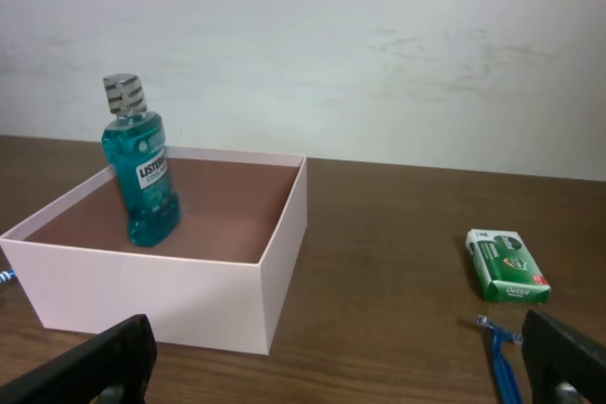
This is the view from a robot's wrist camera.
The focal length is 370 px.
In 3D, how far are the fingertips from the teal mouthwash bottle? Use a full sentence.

Measured from the fingertips, the teal mouthwash bottle is 321 mm away.

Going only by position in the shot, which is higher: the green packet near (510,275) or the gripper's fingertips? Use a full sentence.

The green packet near (510,275) is higher in the shot.

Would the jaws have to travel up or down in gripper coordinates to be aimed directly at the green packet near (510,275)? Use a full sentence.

For pointing at the green packet near (510,275), the required vertical shift in the gripper's own frame is down.

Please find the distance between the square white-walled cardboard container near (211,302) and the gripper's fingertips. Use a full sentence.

The square white-walled cardboard container lies roughly 188 mm from the fingertips.

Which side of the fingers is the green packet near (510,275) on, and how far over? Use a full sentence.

Taken left-right from the claw, the green packet near (510,275) is located 168 mm to the right.

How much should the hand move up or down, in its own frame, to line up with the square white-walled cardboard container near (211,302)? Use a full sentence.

The gripper's vertical error to the square white-walled cardboard container near (211,302), expressed in its own frame, is 103 mm down.

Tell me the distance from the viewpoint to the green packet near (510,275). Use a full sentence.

From the lens, the green packet near (510,275) is about 340 mm away.

